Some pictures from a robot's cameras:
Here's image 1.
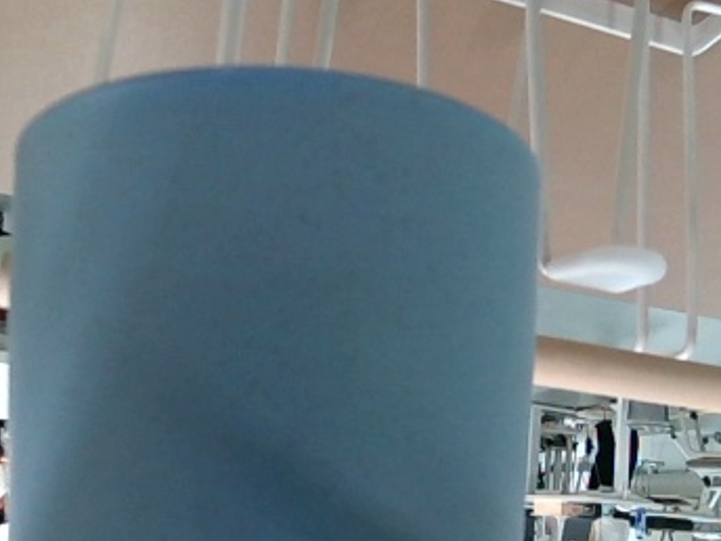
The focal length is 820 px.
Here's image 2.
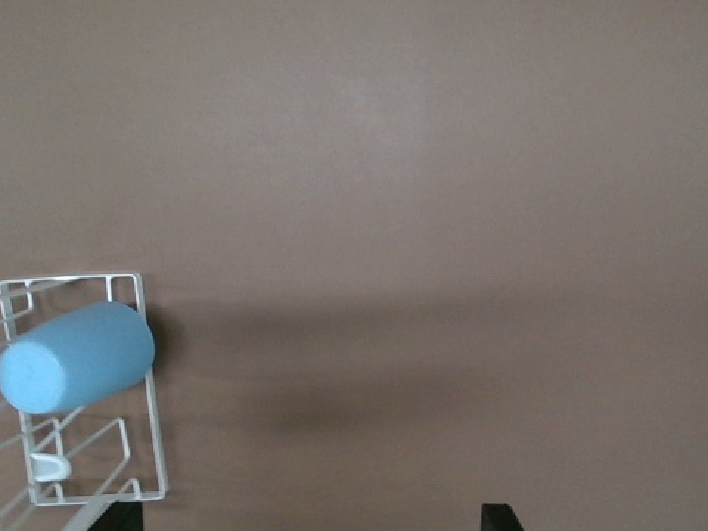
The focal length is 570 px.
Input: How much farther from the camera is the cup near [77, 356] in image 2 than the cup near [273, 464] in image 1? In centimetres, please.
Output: 34 cm.
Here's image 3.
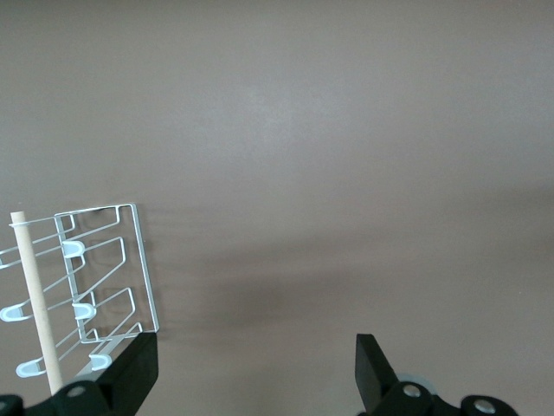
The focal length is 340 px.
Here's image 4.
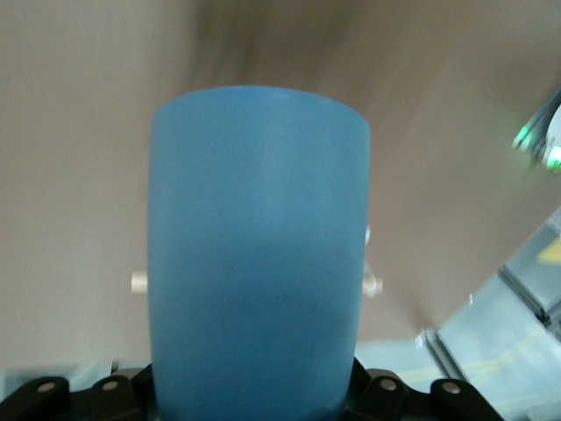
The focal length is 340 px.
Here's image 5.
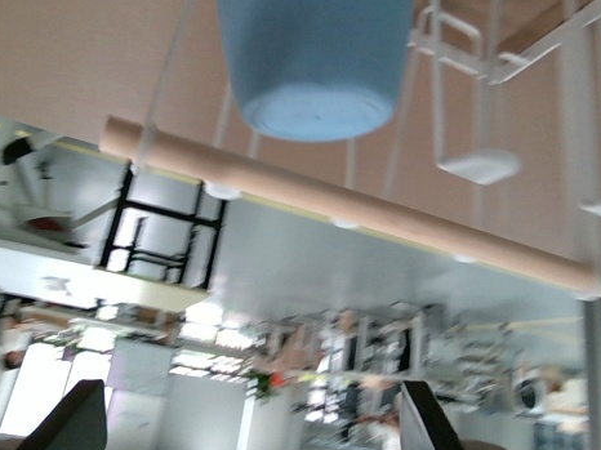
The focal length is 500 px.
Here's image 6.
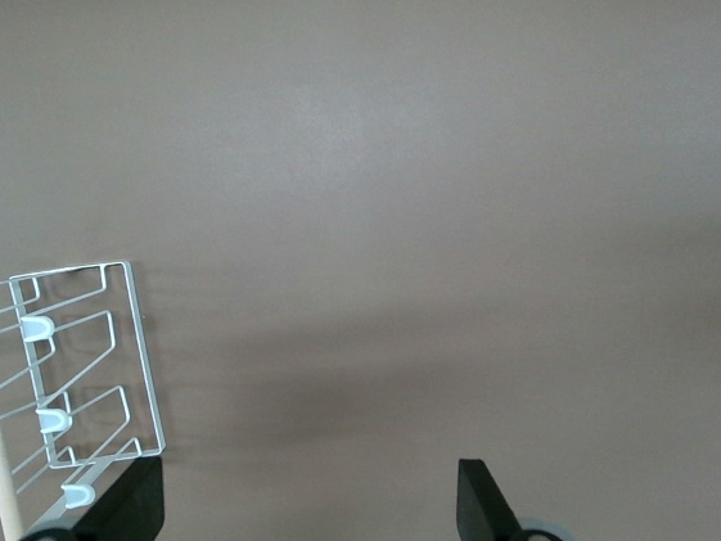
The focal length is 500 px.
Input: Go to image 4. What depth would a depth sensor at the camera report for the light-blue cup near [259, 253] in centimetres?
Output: 8 cm.
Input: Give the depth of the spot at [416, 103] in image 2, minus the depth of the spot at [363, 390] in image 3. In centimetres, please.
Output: 39 cm.
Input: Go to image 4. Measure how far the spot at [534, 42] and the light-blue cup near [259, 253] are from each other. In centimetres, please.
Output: 52 cm.
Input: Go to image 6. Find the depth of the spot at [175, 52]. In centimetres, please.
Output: 53 cm.
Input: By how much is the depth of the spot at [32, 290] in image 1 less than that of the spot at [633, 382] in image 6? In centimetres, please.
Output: 50 cm.
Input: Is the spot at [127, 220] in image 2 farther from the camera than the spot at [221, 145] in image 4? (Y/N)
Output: Y.
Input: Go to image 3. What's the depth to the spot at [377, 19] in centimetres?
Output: 53 cm.
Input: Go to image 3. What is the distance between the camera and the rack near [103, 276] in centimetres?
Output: 57 cm.
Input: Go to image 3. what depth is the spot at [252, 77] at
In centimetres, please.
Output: 54 cm.
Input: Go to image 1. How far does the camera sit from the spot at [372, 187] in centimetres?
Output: 8 cm.
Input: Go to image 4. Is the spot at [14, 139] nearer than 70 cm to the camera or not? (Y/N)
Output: Y.
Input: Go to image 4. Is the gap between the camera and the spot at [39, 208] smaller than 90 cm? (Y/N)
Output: Y.
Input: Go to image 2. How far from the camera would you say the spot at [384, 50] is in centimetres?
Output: 52 cm.
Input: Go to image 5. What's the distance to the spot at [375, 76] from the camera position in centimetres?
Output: 16 cm.
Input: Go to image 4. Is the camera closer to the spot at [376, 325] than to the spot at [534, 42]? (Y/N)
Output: N.
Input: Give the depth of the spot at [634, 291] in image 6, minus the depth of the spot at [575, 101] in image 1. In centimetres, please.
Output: 16 cm.
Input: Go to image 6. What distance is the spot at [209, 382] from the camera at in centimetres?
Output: 57 cm.
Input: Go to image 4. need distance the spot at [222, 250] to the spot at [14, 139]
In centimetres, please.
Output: 38 cm.
